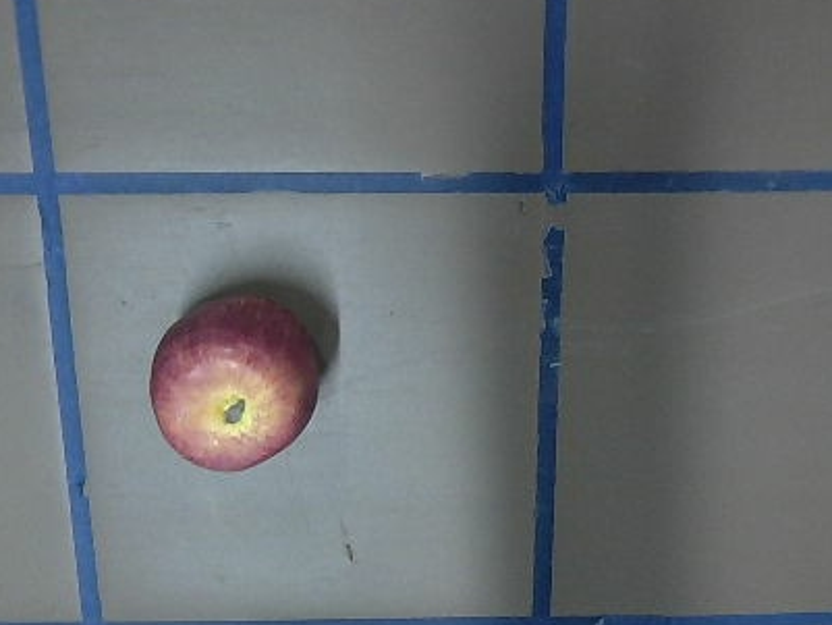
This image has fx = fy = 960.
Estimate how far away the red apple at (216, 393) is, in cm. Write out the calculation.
Physical size ≈ 7.7 cm
Opposite edges: (162, 430), (307, 333)
Size in the image = √((307 - 162)² + (430 - 333)²) = 174 px
Depth = focal length × physical size / size in the image = 960 × 7.7 / 174 = 42.5 cm
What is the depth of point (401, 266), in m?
0.466
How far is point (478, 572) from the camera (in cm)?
51.3
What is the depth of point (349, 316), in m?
0.472
